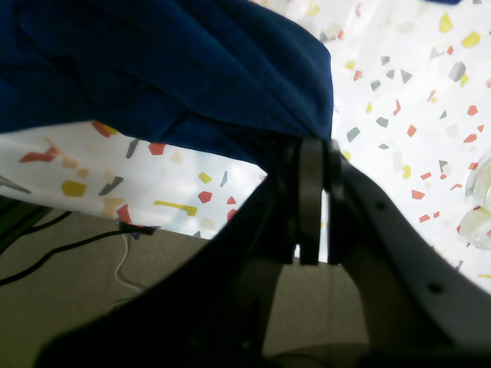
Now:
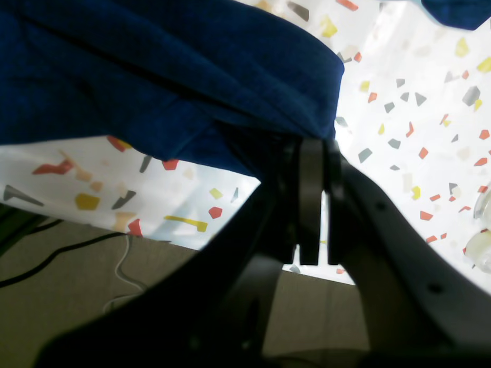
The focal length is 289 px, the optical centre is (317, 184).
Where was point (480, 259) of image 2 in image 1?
[474, 236]
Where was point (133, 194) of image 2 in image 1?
[120, 179]
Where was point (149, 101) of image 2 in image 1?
[131, 83]
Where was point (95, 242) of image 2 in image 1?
[91, 241]
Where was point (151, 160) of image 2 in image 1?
[137, 145]
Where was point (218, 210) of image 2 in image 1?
[208, 195]
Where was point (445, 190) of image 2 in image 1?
[435, 168]
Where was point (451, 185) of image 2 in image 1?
[441, 163]
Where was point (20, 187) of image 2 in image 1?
[8, 175]
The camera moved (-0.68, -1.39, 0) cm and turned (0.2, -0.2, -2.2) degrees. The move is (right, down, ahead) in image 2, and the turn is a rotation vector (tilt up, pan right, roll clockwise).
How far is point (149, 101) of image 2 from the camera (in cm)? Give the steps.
In image 1: (131, 83)
Lens distortion: small
Without the rotation = (131, 83) rotated by (-0.2, 0.2, 2.2) degrees = (137, 77)
Shift in y = 77 - 101 = -24 px
Pixels from centre = 77 - 184 = -107 px
Depth = (focal length · move down - pixels from centre · move ahead) / shift = (289 · (-1.39) - (-107) · 0) / (-24) = (-401.71 - 0) / (-24) = -401.71 / (-24) = 16.7 cm
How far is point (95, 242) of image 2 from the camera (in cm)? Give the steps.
In image 1: (91, 241)
Lens distortion: small
Without the rotation = (91, 241) rotated by (-0.2, 0.2, 2.2) degrees = (90, 233)
Shift in y = 233 - 242 = -9 px, too small to triangulate
Depth ≈ 95.2 cm
